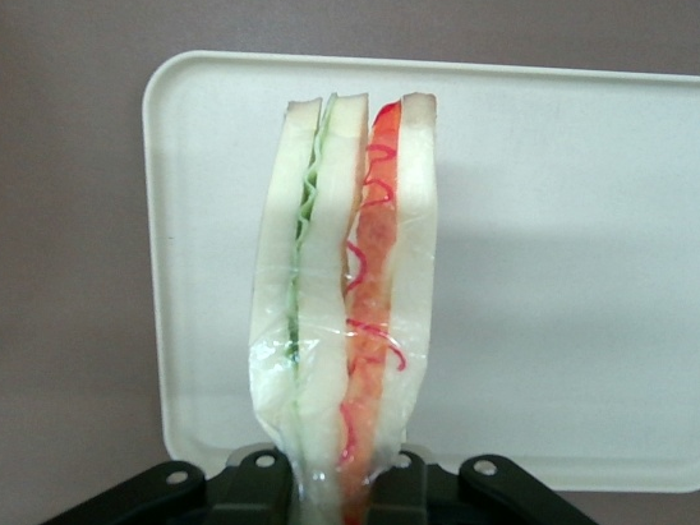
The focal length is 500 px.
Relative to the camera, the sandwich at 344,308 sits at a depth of 0.121 m.
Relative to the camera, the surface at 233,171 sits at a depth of 0.290 m.
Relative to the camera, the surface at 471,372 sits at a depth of 0.315 m.
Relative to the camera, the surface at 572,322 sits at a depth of 0.305 m.
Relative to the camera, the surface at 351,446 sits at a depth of 0.111 m.
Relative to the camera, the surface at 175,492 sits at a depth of 0.109 m.
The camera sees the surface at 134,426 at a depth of 0.333 m.
